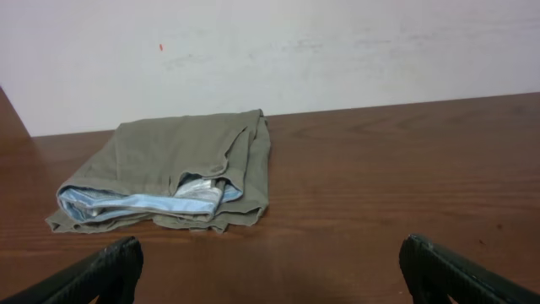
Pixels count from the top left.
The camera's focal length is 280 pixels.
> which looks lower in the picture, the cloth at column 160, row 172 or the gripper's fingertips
the gripper's fingertips
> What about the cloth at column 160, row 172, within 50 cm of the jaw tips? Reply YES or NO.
YES
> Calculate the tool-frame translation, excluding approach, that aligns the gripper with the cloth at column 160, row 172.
16.3 cm left; 12.9 cm down
